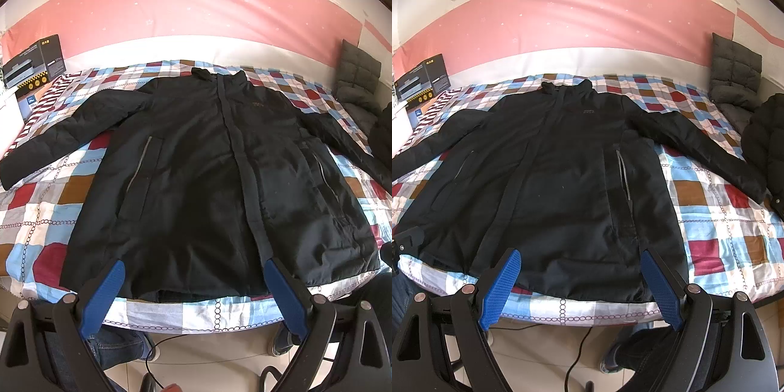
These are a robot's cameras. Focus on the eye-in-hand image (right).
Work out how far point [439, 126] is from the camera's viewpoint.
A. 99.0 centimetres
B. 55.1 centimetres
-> B
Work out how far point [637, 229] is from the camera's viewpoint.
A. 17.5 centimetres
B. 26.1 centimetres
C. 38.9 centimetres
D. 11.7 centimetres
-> B
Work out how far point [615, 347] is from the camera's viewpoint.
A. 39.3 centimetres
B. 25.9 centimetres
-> A
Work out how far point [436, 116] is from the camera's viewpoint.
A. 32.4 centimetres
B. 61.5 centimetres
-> B
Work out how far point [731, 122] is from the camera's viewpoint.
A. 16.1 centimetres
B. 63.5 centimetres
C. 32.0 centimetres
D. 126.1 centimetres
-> B
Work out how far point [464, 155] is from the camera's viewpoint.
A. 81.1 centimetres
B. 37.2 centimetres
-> B
